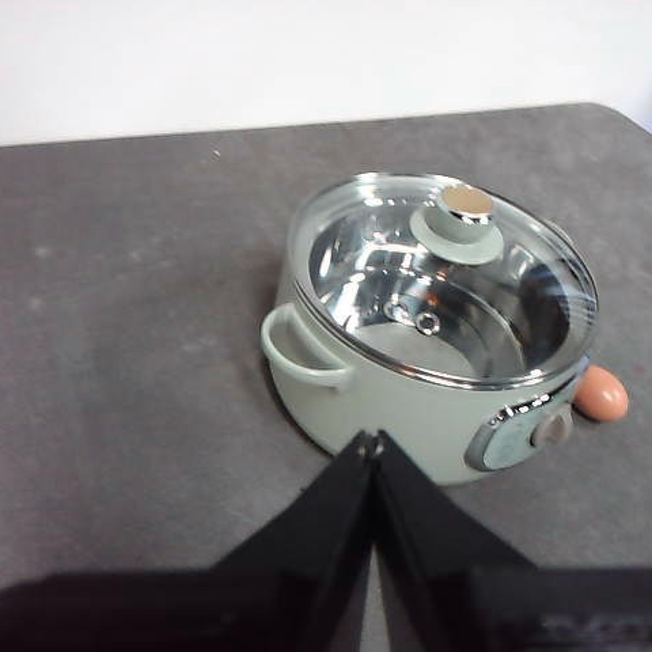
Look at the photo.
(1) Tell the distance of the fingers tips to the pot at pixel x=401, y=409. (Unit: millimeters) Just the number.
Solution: 263
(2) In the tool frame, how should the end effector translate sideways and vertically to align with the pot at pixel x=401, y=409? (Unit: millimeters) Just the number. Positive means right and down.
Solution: (19, 116)
